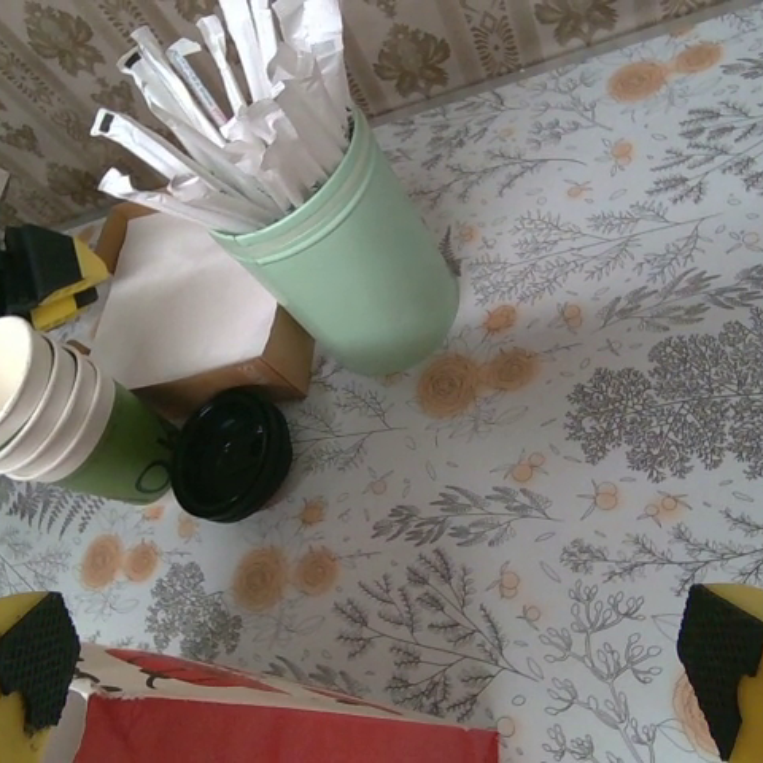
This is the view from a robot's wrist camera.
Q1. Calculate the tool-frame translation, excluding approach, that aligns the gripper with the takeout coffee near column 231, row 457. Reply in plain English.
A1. In the gripper frame, pointing the fingers straight at the takeout coffee near column 231, row 457 calls for a shift of 0.096 meters left and 0.157 meters down.

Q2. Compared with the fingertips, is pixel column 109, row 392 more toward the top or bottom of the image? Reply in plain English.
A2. Pixel column 109, row 392 is nearer the top of the image than the fingertips.

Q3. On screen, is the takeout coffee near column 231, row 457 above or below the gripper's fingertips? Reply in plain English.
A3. The takeout coffee near column 231, row 457 appears above the gripper's fingertips in the photo.

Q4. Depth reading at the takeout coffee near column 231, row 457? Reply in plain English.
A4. I'd say 0.429 meters.

